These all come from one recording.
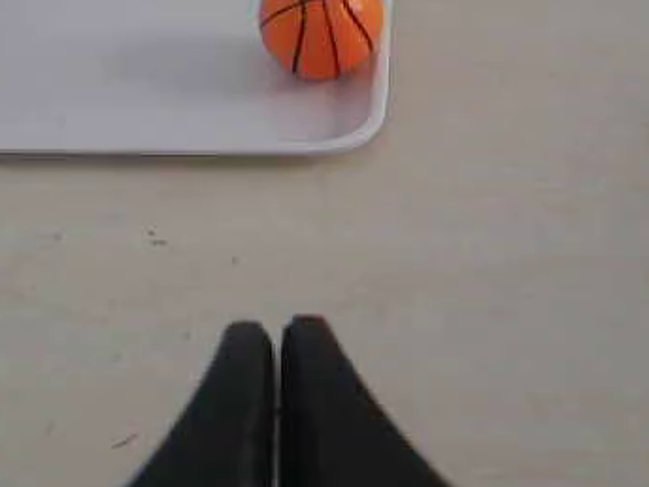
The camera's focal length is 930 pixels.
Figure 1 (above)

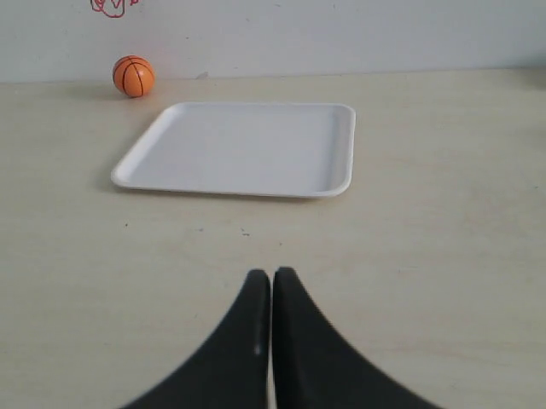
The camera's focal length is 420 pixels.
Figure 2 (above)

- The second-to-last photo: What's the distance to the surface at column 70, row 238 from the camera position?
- 38.5 cm.
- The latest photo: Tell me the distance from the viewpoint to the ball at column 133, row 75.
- 62.0 cm.
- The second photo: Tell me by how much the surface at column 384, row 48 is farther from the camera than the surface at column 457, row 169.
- 19.2 cm.
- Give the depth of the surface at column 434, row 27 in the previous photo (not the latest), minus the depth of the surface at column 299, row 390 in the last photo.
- 42.8 cm.
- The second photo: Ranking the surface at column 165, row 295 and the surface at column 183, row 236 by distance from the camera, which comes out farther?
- The surface at column 183, row 236.
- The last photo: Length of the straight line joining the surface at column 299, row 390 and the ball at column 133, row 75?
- 62.5 cm.
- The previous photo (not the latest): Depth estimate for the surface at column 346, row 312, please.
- 35.0 cm.
